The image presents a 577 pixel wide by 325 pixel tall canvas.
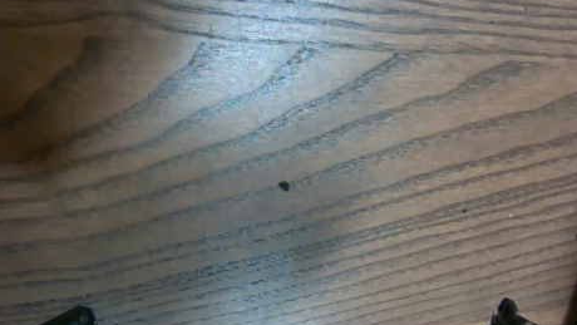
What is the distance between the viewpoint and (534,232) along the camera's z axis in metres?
0.181

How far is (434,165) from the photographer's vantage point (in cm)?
15.7

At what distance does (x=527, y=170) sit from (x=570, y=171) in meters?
0.025

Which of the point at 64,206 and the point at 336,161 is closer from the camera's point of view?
the point at 64,206

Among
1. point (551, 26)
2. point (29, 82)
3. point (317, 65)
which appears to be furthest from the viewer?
point (551, 26)

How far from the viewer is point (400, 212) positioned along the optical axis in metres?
0.158

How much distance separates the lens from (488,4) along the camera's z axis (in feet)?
0.477

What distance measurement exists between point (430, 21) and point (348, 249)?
3.43 inches

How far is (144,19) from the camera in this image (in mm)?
118

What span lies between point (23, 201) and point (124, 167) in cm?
3.0

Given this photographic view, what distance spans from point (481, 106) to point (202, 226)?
113 millimetres

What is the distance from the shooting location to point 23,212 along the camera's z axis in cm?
12.2

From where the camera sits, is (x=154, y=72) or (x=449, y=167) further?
(x=449, y=167)

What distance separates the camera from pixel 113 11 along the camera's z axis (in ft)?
0.378

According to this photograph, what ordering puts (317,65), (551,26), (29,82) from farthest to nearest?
1. (551,26)
2. (317,65)
3. (29,82)

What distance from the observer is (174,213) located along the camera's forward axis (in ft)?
0.440

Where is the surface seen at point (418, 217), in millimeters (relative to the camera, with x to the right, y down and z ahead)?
(52, 22, 161)

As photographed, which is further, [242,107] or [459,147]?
[459,147]

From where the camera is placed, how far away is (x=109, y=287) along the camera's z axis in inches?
5.30

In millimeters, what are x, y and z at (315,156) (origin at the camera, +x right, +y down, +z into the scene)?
(10, -2, 142)

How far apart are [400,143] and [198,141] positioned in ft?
0.238

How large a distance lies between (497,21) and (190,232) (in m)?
0.133

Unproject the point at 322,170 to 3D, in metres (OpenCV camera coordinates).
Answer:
(0.012, 0.003, 0.145)
